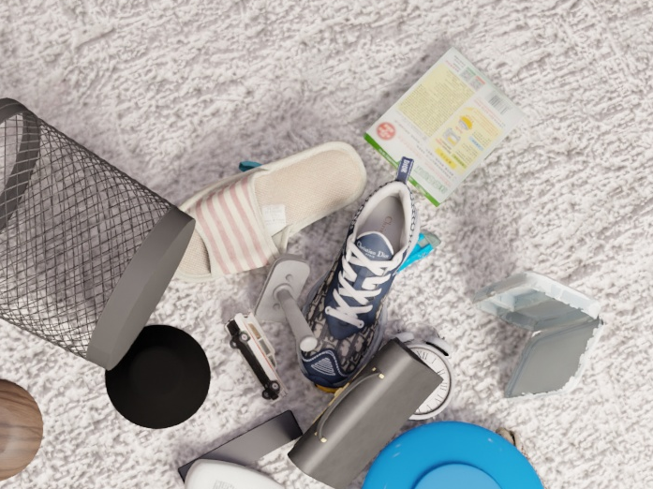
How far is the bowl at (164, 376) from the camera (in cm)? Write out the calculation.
Edge pixels: (104, 376), (210, 376)
Real size across the view ≈ 12.2 cm
Apparent size = 210 - 104 = 106 px
Focal length ≈ 860 px
Distance from the camera = focal length × real size / apparent size = 860 × 12.2 / 106 = 99.0 cm
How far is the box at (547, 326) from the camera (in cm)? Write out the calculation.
Edge pixels: (525, 271), (564, 389)
Real size across the view ≈ 14.1 cm
Apparent size = √((564 - 525)² + (389 - 271)²) = 124 px
Distance from the camera = focal length × real size / apparent size = 860 × 14.1 / 124 = 97.8 cm
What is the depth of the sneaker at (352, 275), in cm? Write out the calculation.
Edge pixels: (412, 162), (301, 367)
Real size across the view ≈ 26.7 cm
Apparent size = √((412 - 301)² + (367 - 162)²) = 233 px
Distance from the camera = focal length × real size / apparent size = 860 × 26.7 / 233 = 98.5 cm
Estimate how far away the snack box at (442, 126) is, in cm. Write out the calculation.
Edge pixels: (479, 70), (391, 162)
Real size across the view ≈ 16.3 cm
Apparent size = √((479 - 391)² + (162 - 70)²) = 127 px
Distance from the camera = focal length × real size / apparent size = 860 × 16.3 / 127 = 110.4 cm
